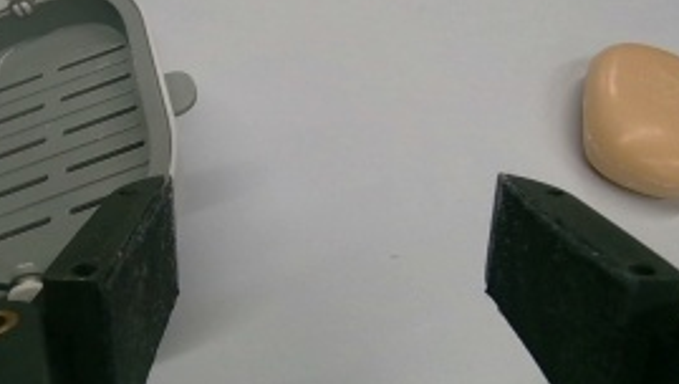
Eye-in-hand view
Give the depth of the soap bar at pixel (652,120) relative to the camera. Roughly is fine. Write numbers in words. twenty-five centimetres
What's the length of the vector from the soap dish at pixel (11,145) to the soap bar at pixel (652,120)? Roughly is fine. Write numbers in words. twenty-five centimetres
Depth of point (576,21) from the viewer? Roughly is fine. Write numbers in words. thirty-three centimetres
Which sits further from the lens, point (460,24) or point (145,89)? point (460,24)
